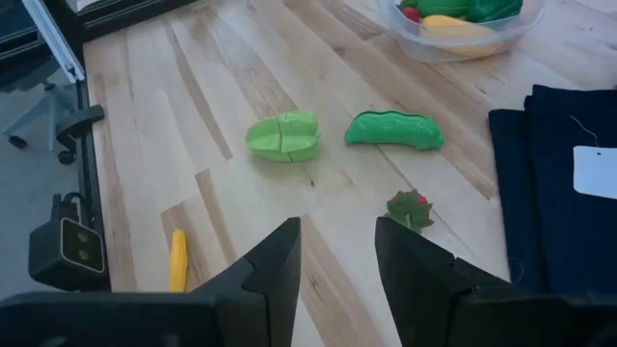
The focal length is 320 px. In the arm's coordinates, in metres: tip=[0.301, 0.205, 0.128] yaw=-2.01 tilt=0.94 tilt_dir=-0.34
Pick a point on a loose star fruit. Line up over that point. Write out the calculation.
Loose star fruit: pixel (282, 136)
Spot straight below the gripper: (349, 310)
Offset right in the image ≈ -0.051 m
Offset up in the image ≈ 0.147 m
Image right, in the arm's axes = (cos(yaw), sin(yaw)) = (cos(-2.01), sin(-2.01)) = (-0.425, -0.905)
Image up, in the arm's axes = (-sin(yaw), cos(yaw)) = (0.905, -0.425)
Move = offset right × image right + offset up × image up = -0.051 × (-0.425, -0.905) + 0.147 × (0.905, -0.425) = (0.155, -0.016) m
New position = tip + move = (0.301, 0.205) + (0.155, -0.016) = (0.456, 0.189) m
Distance to move = √(0.155² + (-0.016)²) = 0.156 m
Lined up before moving (within 0.02 m)? 0.156 ≥ 0.02, so no
